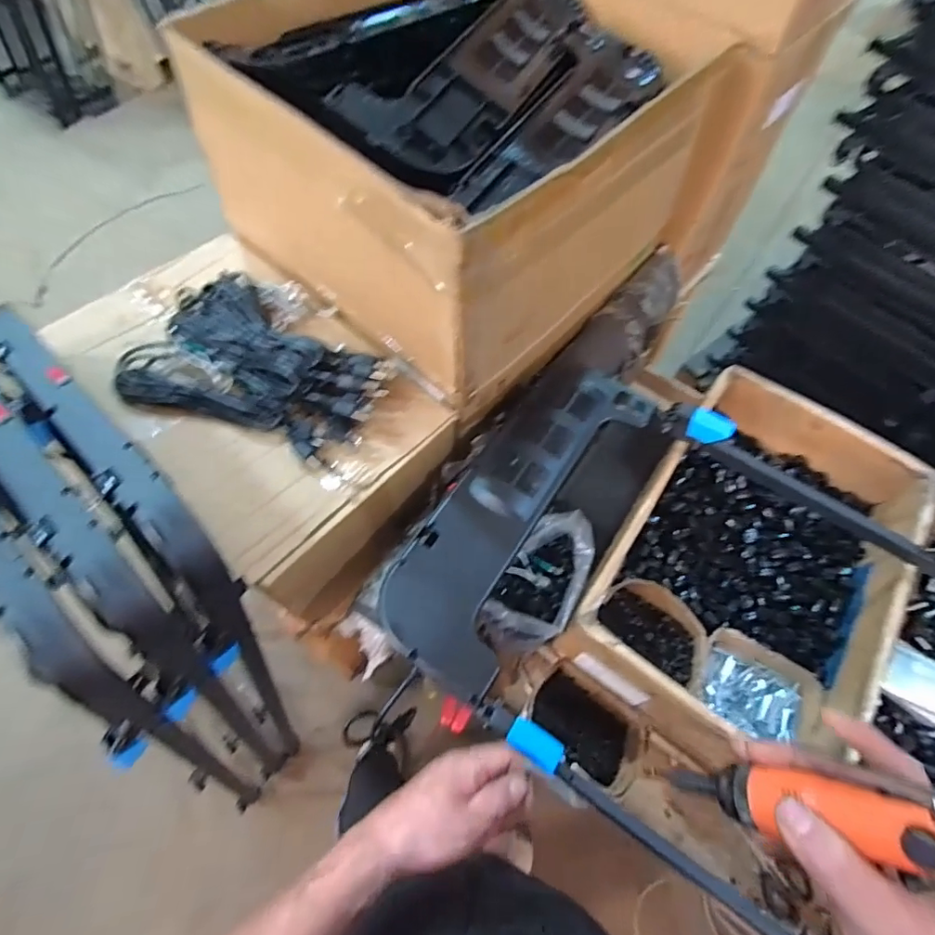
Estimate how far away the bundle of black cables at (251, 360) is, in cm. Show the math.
Edges: (119, 358), (359, 438)
Physical span: about 35.3 cm
Span in the image = sqrt((359 - 119)^2 + (438 - 358)^2) = 253 px
Focal length: about 520 px
Depth = focal length * physical span / span in the image = 520 * 35.3 / 253 = 72.6 cm
